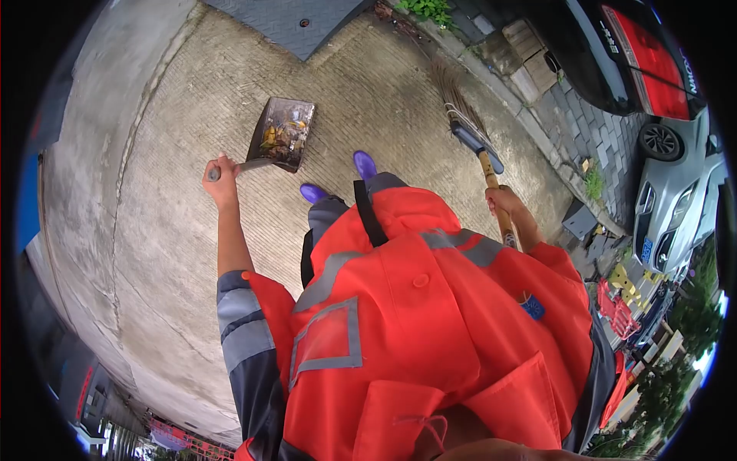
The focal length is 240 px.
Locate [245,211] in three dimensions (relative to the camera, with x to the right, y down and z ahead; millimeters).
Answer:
(-736, -150, 1195)

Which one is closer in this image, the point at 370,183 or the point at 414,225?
the point at 414,225

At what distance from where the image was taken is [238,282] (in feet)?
0.993

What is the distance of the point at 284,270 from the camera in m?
1.376

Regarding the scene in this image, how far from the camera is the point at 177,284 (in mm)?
1352

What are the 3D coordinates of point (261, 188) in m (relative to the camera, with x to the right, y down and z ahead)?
(-0.607, -0.262, 1.143)

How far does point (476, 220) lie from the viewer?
1407mm

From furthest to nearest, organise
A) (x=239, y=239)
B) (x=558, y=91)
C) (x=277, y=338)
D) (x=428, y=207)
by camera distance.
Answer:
(x=558, y=91) > (x=428, y=207) > (x=239, y=239) > (x=277, y=338)

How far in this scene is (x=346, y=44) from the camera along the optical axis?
0.833 metres

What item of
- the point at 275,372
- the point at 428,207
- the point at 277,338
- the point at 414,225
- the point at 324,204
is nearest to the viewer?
the point at 275,372

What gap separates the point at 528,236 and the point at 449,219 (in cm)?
17.1

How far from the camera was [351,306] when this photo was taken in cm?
22.5

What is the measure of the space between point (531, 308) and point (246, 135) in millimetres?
1261

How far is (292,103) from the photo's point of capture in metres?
0.952

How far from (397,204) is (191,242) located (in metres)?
1.408

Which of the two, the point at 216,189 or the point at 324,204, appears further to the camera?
the point at 324,204

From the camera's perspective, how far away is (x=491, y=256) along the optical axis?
0.973 feet

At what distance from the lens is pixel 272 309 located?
29.3cm

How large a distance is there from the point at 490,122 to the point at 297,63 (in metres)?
1.073

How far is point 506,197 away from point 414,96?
2.773 ft

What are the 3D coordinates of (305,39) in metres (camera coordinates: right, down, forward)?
(-0.319, -0.913, 0.758)

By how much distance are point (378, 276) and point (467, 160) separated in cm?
119.4

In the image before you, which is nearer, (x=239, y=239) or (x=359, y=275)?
(x=359, y=275)
